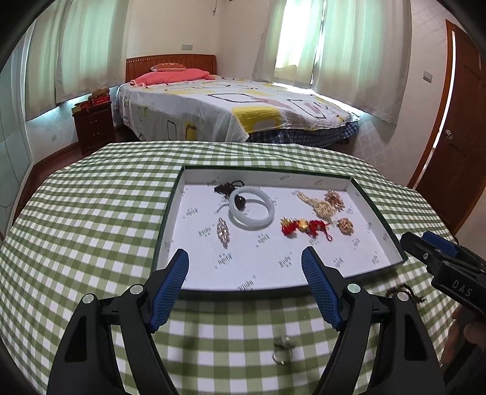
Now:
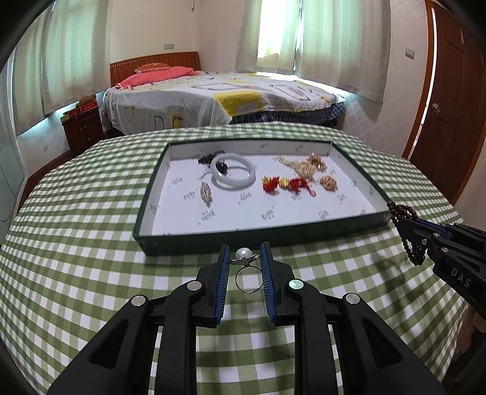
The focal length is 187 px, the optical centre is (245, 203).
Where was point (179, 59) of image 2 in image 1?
[197, 61]
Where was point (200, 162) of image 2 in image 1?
[216, 190]
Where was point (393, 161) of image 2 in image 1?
[405, 195]
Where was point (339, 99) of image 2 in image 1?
[353, 118]
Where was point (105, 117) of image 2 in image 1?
[116, 113]
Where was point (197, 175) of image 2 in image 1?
[213, 207]
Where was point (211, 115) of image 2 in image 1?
[227, 131]
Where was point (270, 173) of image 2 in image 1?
[289, 212]
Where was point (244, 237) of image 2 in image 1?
[264, 293]
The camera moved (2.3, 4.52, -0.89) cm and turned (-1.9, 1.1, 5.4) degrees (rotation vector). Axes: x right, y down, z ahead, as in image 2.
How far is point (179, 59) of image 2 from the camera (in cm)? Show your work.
Match in image 1: (197, 61)
Lens distortion: too large to triangulate
Estimated depth ≈ 195.5 cm
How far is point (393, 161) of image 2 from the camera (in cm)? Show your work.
Match in image 1: (405, 195)
Lens distortion: too large to triangulate
Estimated depth ≈ 42.2 cm
